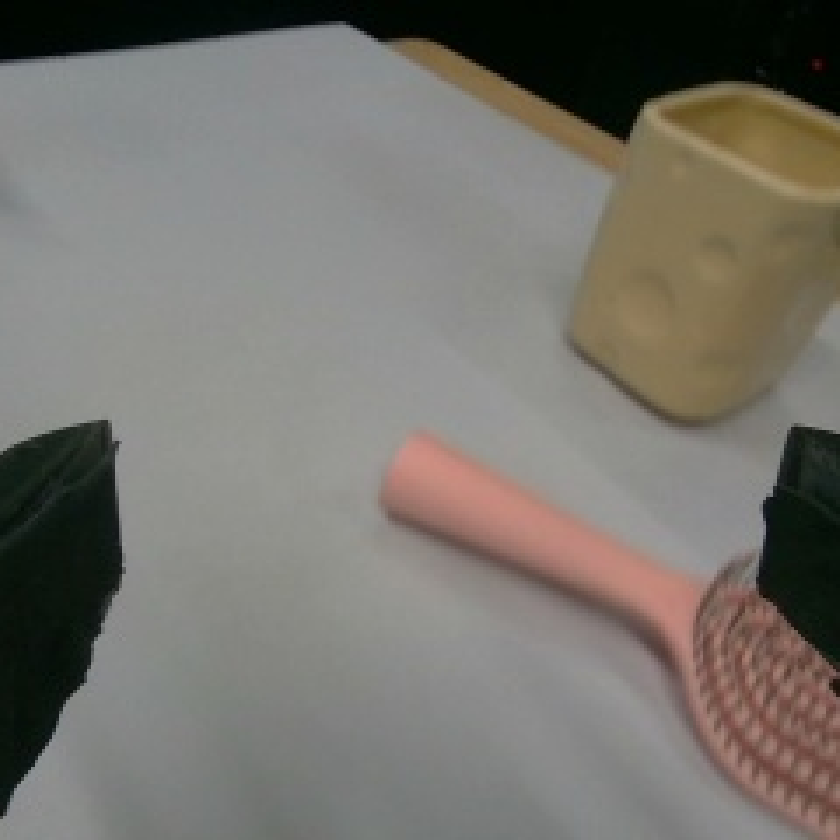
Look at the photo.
Hit the cup from its right side, as seen in the image: would it move toward the picture's middle? -> Yes.
Where, left or right, would the cup be in a left-right mirrored copy of the picture? -> Left.
